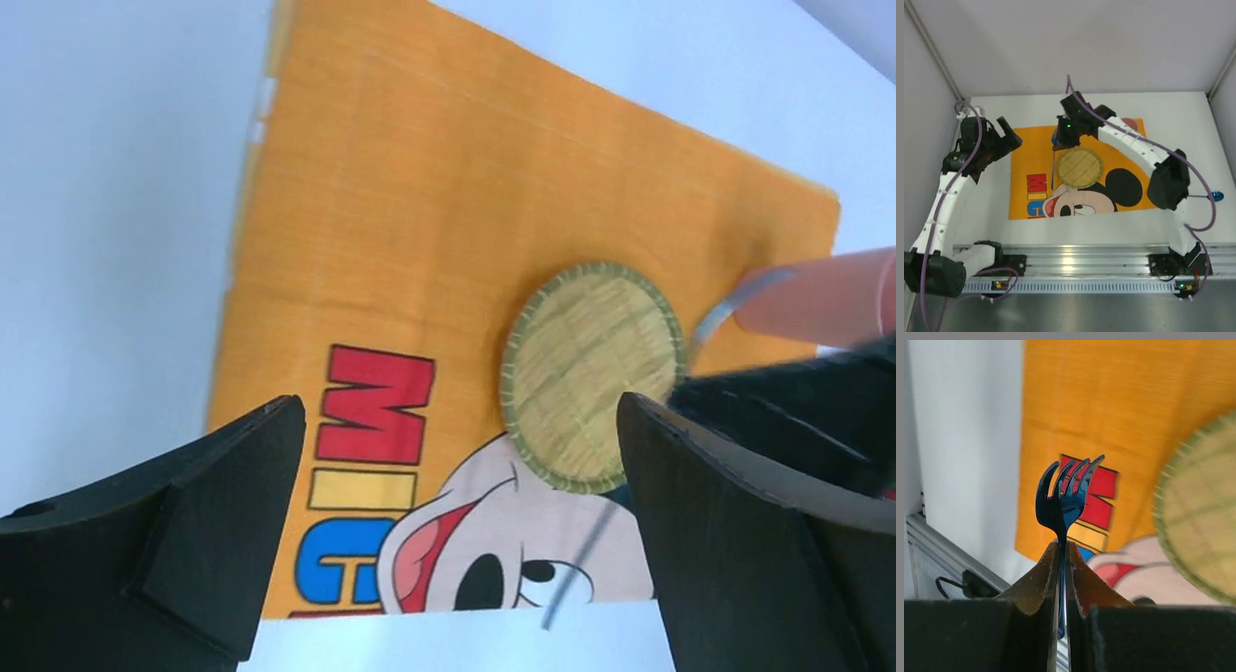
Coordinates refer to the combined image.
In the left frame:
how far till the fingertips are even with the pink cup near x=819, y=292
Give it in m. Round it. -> About 0.23 m.
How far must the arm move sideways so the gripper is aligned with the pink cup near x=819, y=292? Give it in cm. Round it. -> Around 29 cm right.
